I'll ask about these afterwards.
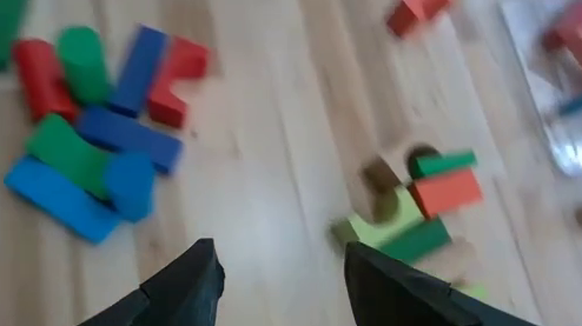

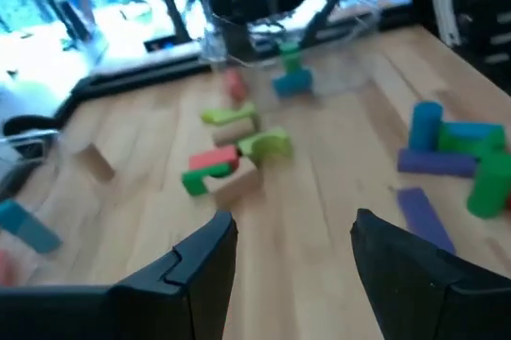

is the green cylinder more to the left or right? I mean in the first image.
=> left
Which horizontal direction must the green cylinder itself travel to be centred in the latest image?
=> left
